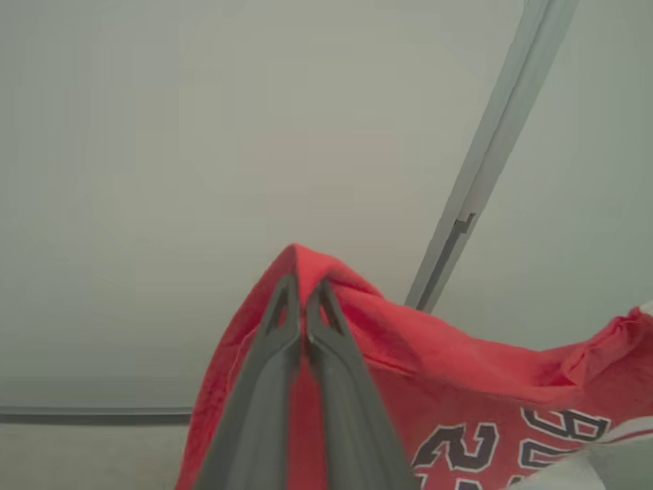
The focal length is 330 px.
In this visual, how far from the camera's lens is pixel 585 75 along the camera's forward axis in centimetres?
42.9

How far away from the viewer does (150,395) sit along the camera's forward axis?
20.13 inches

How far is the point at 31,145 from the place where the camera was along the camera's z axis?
330 millimetres

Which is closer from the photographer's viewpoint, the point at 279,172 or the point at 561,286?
the point at 279,172

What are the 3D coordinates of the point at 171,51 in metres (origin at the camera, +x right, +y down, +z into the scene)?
(-0.156, -0.196, 0.332)

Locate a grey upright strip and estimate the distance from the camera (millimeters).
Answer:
(486,156), 471 millimeters

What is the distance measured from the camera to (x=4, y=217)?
0.350 metres

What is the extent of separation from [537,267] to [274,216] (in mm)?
480

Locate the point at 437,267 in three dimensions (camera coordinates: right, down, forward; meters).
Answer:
(0.182, 0.038, 0.554)

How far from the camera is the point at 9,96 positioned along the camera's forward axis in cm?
30.8

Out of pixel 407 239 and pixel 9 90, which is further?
pixel 407 239

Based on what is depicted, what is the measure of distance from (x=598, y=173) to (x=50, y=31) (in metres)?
0.709

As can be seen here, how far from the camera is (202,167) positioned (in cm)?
38.7

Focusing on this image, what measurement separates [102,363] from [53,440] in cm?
23.4

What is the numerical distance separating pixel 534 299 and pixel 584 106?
35.2cm

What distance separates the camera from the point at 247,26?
34.0cm

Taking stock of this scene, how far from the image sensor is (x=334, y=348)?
0.252ft

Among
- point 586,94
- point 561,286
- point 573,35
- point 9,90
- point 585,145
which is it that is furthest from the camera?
point 561,286

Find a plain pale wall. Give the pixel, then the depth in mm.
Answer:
(78, 169), 352 mm
